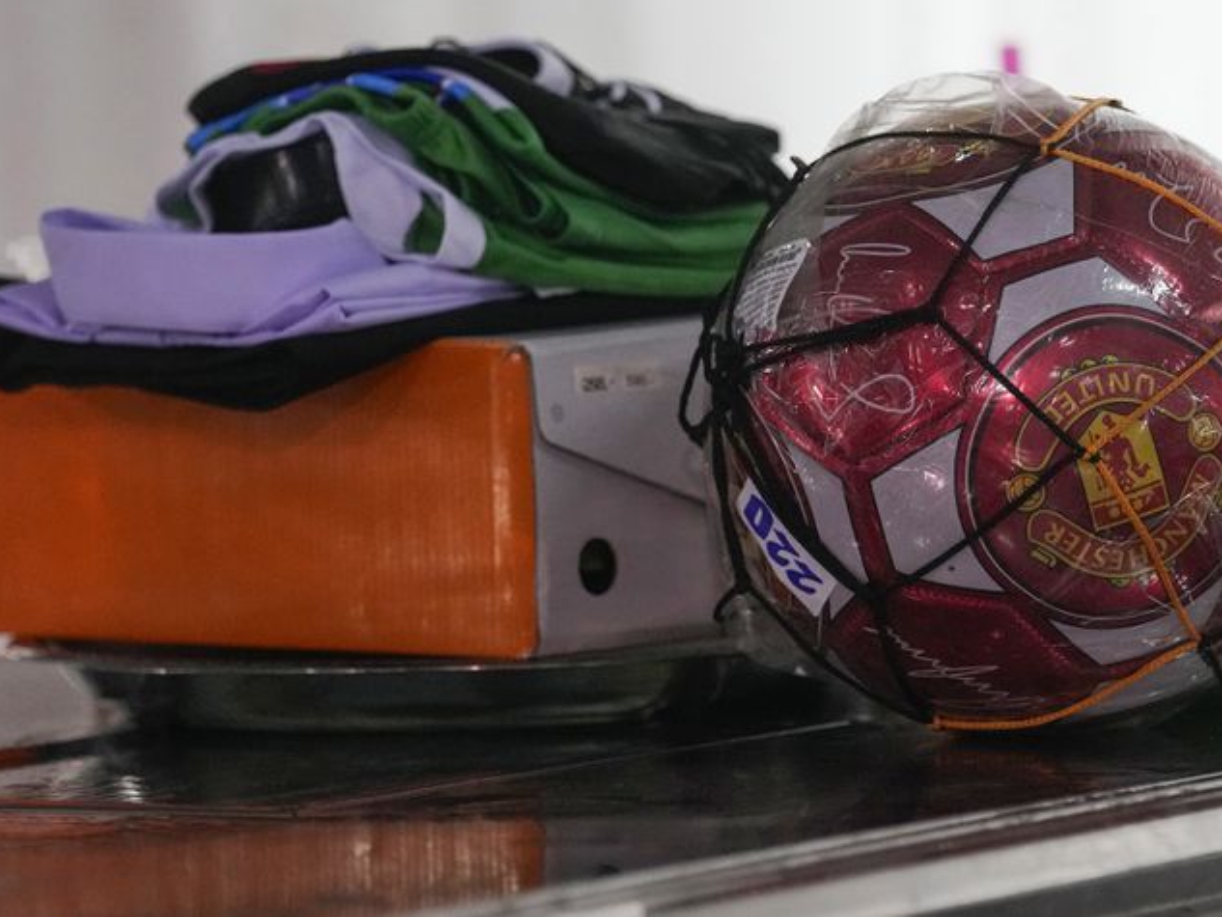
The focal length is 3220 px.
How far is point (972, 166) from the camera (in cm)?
107.7
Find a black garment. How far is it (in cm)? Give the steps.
Location: (564, 124)
Endpoints: (199, 89), (778, 170)
Size in the image = sqrt((778 - 199)**2 + (170 - 89)**2) = 585 px
Real size ~ 23.9 cm
Depth = focal length * real size / size in the image = 3220 * 23.9 / 585 = 131.6 cm
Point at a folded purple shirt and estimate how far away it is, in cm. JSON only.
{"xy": [219, 284], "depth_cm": 124.4}
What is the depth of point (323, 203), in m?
1.264
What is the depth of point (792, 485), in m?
1.063
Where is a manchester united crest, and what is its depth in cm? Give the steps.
Location: (1110, 466)
Endpoints: (1053, 609), (1165, 327)
Size in the image = sqrt((1165 - 1053)**2 + (609 - 327)**2) = 303 px
Real size ~ 9.7 cm
Depth = focal length * real size / size in the image = 3220 * 9.7 / 303 = 103.1 cm
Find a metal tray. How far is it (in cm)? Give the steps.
Location: (388, 688)
Endpoints: (12, 653), (724, 688)
Size in the image = sqrt((724 - 12)**2 + (688 - 653)**2) = 713 px
Real size ~ 27.3 cm
Depth = focal length * real size / size in the image = 3220 * 27.3 / 713 = 123.3 cm
